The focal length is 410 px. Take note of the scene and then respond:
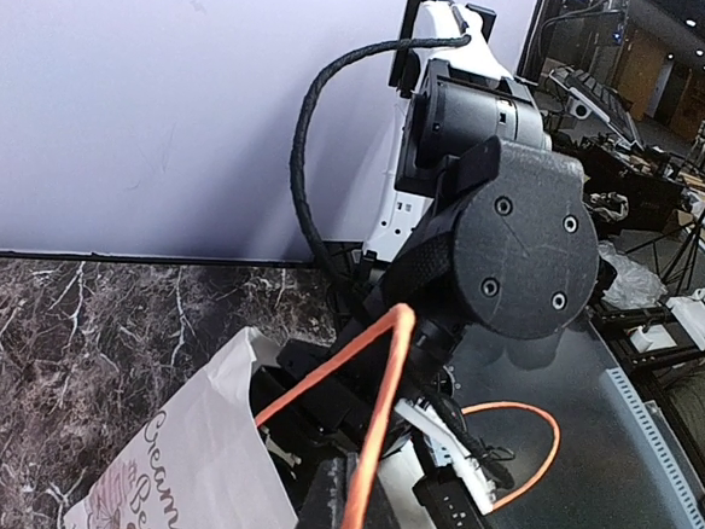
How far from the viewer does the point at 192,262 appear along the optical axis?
705 millimetres

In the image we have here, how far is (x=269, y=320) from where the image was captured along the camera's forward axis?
57.8 centimetres

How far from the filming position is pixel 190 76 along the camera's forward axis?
520 millimetres

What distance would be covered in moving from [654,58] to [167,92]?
536.6cm

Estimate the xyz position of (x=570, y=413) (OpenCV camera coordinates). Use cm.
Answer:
(32.3, 22.0, 52.9)

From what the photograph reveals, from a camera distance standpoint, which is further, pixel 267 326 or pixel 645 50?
pixel 645 50

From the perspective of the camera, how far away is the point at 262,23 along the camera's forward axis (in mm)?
496

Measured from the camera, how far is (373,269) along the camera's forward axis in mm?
490

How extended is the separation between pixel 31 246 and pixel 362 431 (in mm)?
771

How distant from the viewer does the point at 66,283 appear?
0.540 m

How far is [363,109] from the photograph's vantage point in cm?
61.1

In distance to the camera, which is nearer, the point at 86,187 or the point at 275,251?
the point at 86,187

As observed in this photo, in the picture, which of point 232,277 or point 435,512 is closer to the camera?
point 435,512

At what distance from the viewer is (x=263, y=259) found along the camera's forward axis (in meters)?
0.753

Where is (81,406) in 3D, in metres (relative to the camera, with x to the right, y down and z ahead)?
(-0.321, 0.171, 0.400)

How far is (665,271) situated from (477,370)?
2.895 meters

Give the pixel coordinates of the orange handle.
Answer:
(379, 411)

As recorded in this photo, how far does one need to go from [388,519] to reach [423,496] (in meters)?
0.138
